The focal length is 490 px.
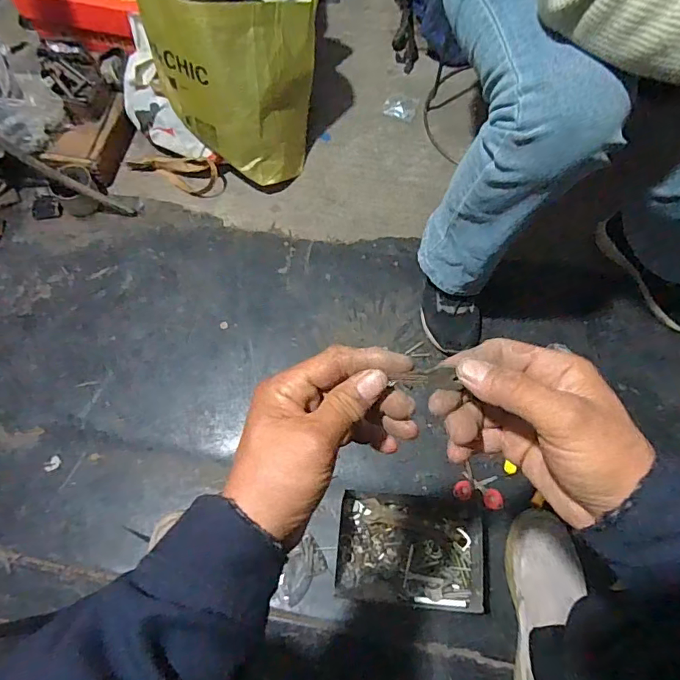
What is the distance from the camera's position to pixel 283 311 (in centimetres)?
79.0

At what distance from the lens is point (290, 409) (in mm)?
280

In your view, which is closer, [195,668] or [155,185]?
[195,668]

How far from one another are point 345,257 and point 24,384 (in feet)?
1.749

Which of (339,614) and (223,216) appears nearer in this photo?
(339,614)

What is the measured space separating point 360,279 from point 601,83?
0.454 m

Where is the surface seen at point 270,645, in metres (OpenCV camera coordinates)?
(-0.087, 0.382, 0.606)

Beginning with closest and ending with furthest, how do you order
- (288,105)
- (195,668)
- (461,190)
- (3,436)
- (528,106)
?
1. (195,668)
2. (528,106)
3. (461,190)
4. (3,436)
5. (288,105)

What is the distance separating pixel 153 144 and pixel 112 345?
37.0 cm

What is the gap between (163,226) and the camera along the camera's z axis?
32.98 inches

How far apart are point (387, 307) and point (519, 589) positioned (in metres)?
0.435

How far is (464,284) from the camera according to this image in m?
0.689

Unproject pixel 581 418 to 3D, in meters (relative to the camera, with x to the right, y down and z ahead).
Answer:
(0.120, 0.039, 0.246)

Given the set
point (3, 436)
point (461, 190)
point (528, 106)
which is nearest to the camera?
point (528, 106)

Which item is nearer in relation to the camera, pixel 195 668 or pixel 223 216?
pixel 195 668

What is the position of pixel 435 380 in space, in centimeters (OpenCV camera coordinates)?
(5.6, 2.4, 28.9)

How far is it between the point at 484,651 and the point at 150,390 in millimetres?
580

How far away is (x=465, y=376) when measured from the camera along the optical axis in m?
0.276

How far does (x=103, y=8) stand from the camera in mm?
870

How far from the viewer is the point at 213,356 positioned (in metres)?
0.760

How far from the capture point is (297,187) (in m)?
0.878

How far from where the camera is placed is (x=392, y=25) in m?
1.001

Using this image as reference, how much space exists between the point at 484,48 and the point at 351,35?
0.564m
